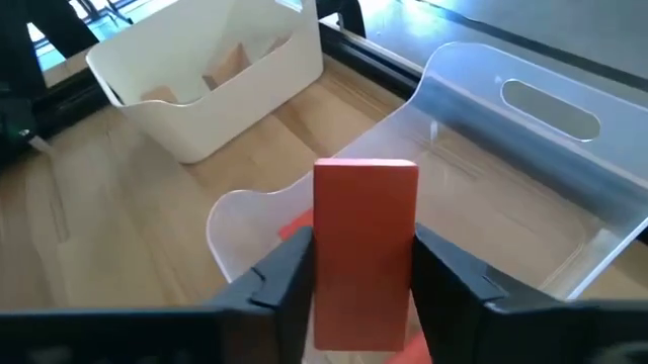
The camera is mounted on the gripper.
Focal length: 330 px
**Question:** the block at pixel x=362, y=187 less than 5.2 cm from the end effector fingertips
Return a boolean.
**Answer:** true

